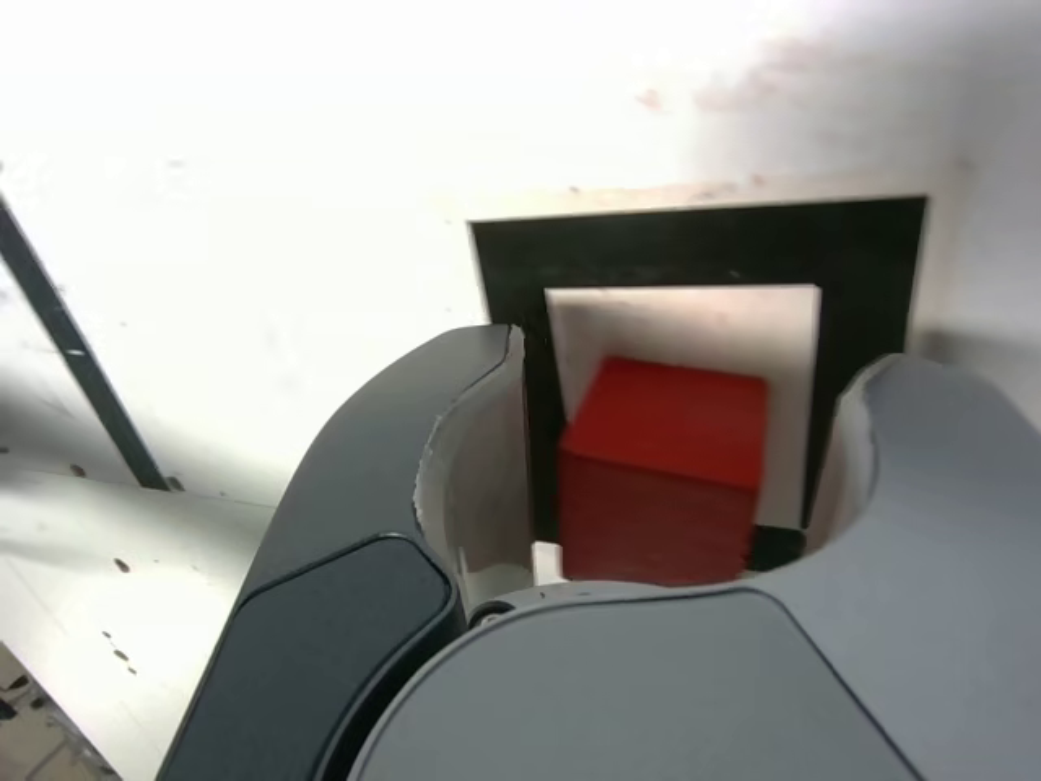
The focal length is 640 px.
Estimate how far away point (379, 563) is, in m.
0.071
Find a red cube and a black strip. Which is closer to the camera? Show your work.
Red cube: at (659, 467), depth ≈ 13.1 cm
Black strip: at (100, 394), depth ≈ 25.5 cm
Compare the depths: 13.1 < 25.5
Closer to the camera: red cube
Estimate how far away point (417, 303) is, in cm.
17.5
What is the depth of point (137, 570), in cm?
33.2
